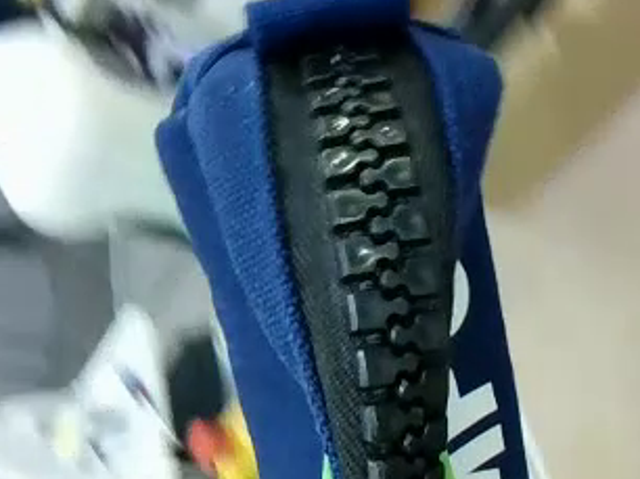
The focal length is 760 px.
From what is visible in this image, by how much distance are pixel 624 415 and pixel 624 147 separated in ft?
0.465

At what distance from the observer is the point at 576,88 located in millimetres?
369

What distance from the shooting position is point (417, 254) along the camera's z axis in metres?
0.093

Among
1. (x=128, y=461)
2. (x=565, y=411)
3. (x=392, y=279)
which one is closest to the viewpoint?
(x=392, y=279)

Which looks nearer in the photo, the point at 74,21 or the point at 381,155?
the point at 381,155

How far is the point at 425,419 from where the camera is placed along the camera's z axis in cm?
9.7

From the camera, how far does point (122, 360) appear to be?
3.219ft

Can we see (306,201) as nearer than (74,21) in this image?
Yes

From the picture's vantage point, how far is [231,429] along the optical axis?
0.829 meters

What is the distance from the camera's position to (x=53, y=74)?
560 mm

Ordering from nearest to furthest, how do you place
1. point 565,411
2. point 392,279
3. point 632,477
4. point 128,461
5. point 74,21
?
point 392,279 → point 632,477 → point 565,411 → point 128,461 → point 74,21

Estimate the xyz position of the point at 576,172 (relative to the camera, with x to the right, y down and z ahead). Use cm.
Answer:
(14.3, -3.8, 41.0)

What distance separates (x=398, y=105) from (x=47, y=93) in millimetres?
506

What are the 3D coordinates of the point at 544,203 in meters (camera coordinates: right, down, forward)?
(0.129, -0.021, 0.425)

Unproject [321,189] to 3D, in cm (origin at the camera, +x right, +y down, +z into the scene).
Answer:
(0.0, -0.6, 9.6)

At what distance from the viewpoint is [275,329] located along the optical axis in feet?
0.355

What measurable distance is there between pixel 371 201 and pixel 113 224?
531mm

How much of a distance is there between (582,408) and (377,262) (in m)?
0.322

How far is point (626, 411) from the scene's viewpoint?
35.1 centimetres

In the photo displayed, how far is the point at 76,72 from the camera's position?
1.848 feet

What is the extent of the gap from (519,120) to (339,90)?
0.297m

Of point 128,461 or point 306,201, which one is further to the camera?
point 128,461
